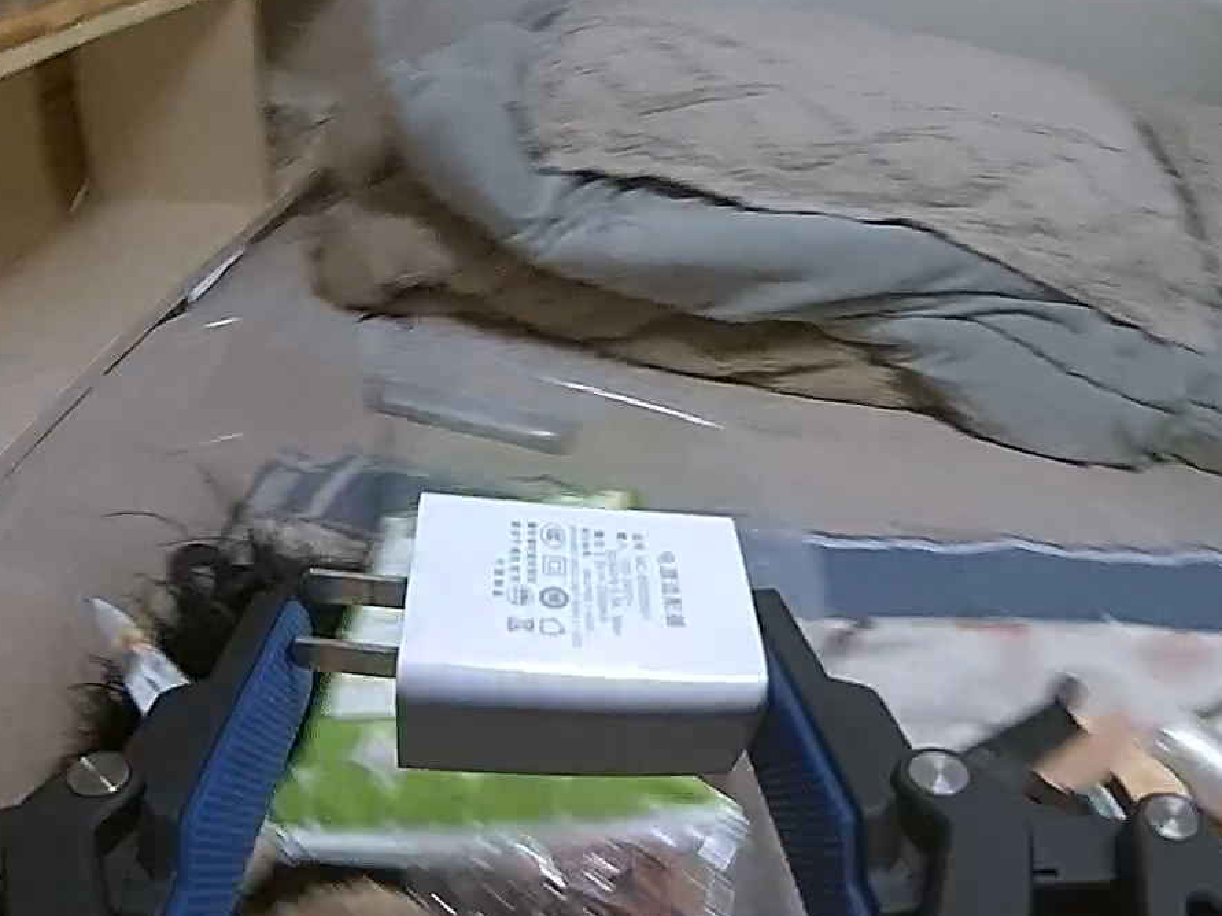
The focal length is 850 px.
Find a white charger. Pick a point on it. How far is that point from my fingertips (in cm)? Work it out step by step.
Where the fingertips would meet: pixel (507, 616), depth ≈ 13.1 cm
White charger: pixel (572, 632), depth ≈ 10.0 cm
Ahead = object depth - fingertip depth = 10.0 - 13.1 = -3.1 cm
Right of the fingertips ≈ 0.8 cm
Down from the fingertips ≈ -0.6 cm
Straight-line distance = √(ahead² + right² + down²) = √((-3.1)² + 0.8² + (-0.6)²) = 3.3 cm
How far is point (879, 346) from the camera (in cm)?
66.6
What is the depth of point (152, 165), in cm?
87.2
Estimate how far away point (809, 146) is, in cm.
66.7
